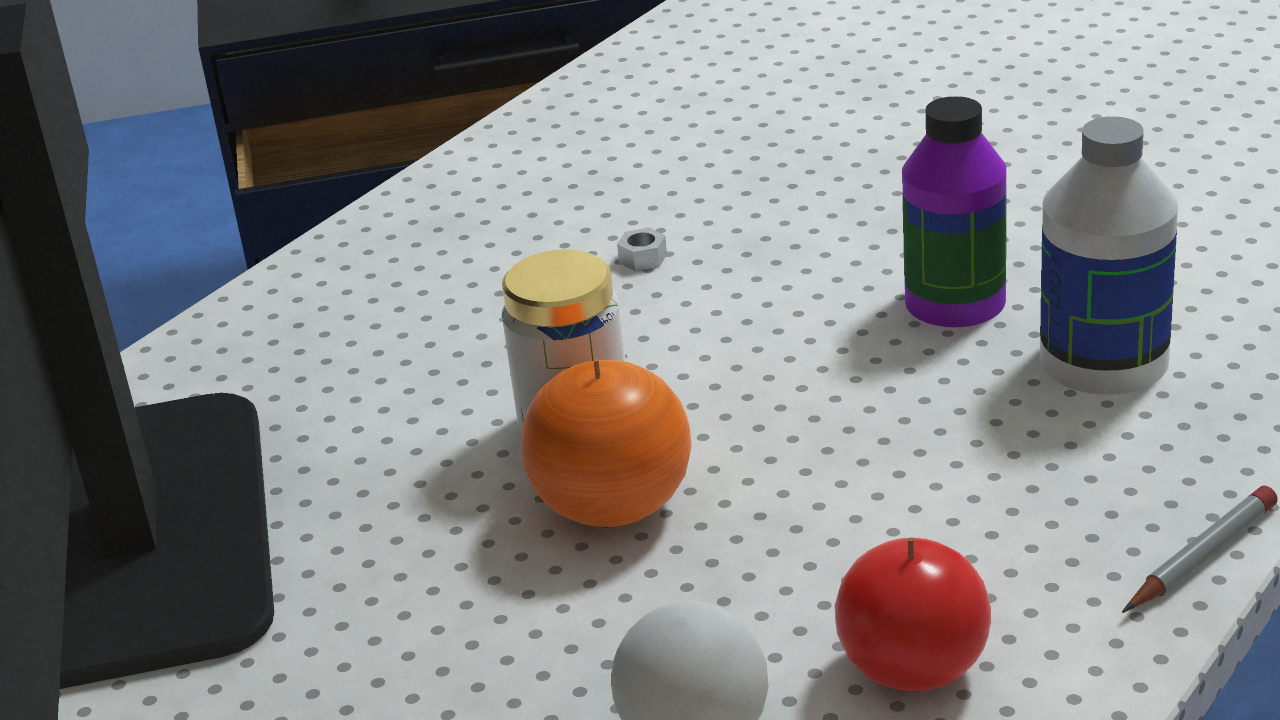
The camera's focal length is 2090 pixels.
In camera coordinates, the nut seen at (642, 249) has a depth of 1.235 metres.
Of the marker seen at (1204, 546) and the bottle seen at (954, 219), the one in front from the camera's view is the marker.
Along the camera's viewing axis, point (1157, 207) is 1.045 metres out.
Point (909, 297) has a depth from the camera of 1.170 metres.
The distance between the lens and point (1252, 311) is 1.145 metres.
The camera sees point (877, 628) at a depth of 0.883 metres.
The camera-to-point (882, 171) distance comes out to 1.318 metres.
